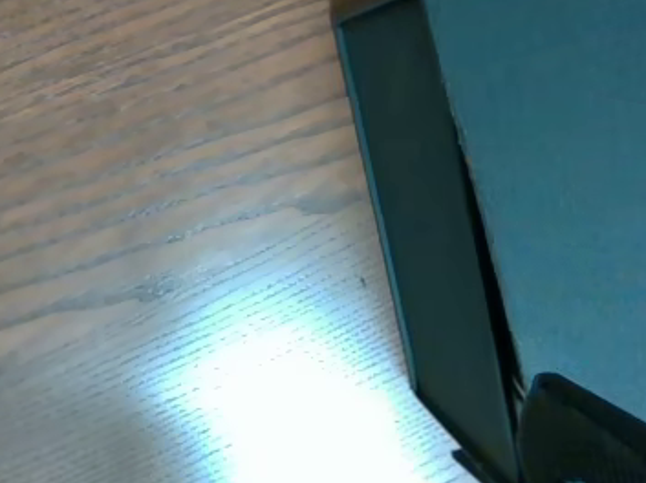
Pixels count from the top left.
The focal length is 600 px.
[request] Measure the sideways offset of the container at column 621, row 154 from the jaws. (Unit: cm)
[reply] 11.9 cm to the right.
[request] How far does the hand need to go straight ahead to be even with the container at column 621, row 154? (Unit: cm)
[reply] 10.1 cm.
